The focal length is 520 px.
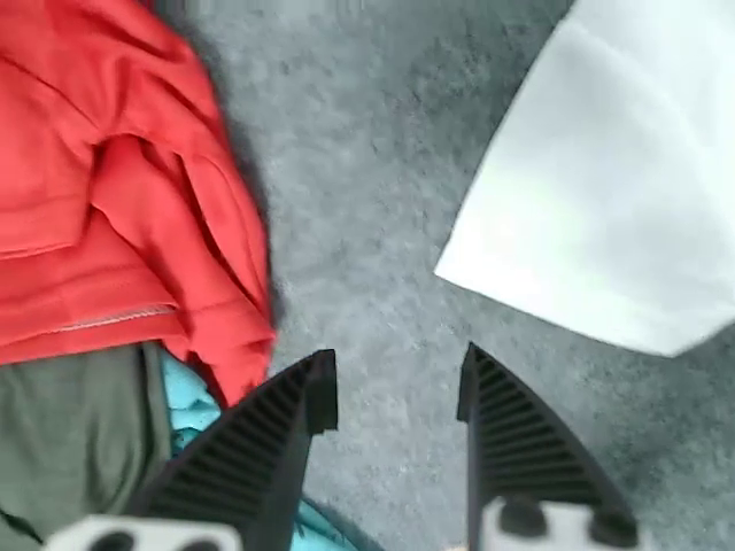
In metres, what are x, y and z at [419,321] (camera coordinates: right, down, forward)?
(0.024, 0.020, 0.230)

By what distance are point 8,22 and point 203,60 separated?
0.226 ft

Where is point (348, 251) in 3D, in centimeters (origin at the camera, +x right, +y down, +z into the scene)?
(-0.8, -1.1, 22.5)

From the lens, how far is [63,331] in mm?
198

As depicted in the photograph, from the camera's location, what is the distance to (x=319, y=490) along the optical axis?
0.252m

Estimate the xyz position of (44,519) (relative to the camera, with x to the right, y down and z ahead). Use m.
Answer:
(-0.134, 0.101, 0.215)

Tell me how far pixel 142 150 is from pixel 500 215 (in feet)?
0.480

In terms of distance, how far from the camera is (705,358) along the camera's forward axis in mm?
223

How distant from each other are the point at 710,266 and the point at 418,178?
0.126 meters

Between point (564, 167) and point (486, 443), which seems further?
point (564, 167)

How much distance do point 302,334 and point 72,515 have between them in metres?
0.119

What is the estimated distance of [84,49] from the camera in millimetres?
187

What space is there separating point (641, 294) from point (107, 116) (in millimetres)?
224

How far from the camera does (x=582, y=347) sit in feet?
0.744

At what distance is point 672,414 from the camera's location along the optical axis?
0.753 feet

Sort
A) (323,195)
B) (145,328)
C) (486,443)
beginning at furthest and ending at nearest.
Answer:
(323,195)
(145,328)
(486,443)

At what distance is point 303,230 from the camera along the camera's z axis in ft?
0.735

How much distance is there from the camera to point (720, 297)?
217mm

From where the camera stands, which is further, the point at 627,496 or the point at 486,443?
the point at 627,496

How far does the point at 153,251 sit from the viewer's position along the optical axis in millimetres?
206

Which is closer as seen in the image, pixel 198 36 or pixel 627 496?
pixel 198 36

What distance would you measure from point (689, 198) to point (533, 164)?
6.4cm

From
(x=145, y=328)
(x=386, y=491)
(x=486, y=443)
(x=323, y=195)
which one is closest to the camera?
(x=486, y=443)
